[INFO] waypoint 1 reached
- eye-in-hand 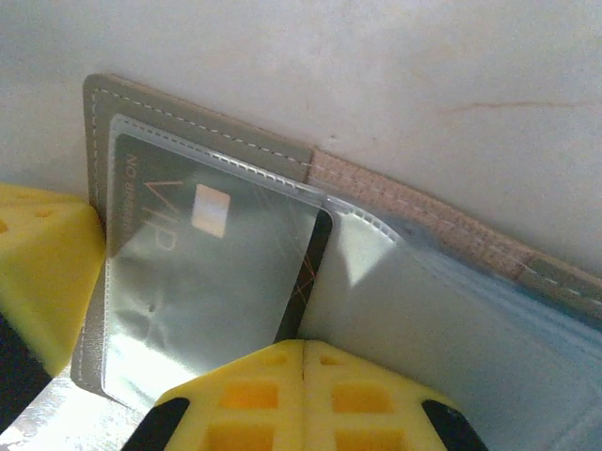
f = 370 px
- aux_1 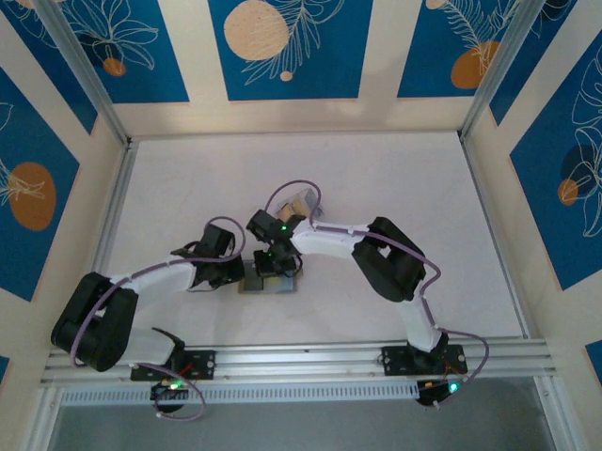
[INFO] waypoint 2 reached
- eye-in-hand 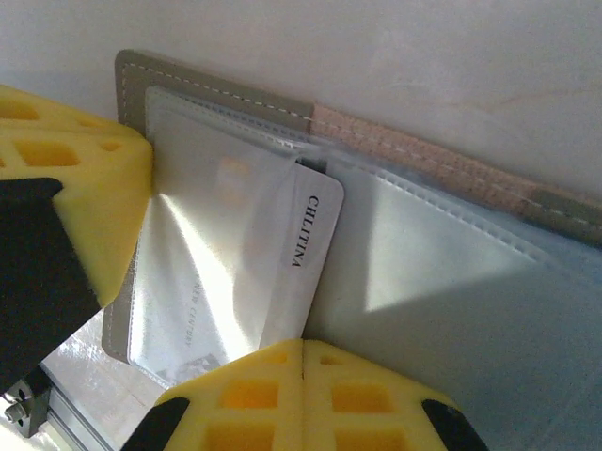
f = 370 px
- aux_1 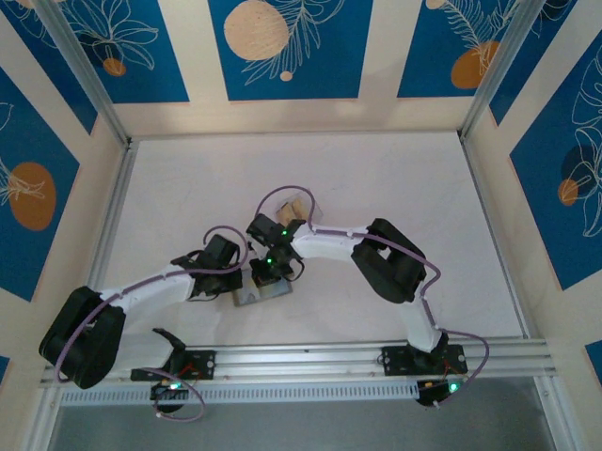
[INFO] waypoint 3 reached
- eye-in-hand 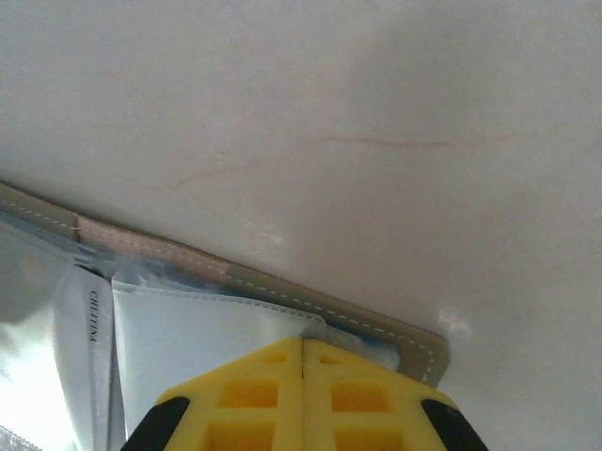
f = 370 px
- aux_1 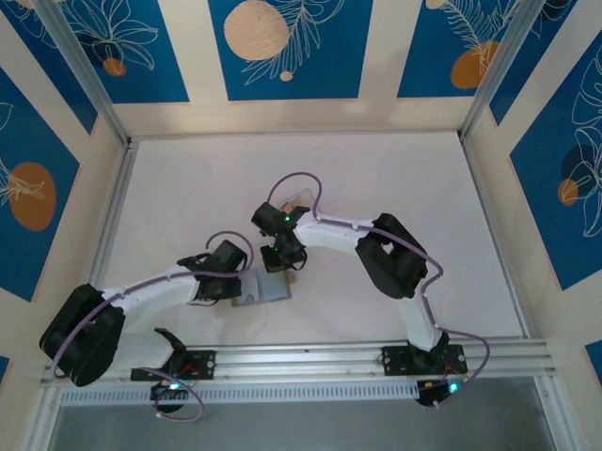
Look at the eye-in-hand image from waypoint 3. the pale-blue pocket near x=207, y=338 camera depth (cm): 9.9
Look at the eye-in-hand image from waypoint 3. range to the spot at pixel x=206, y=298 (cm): 9.6
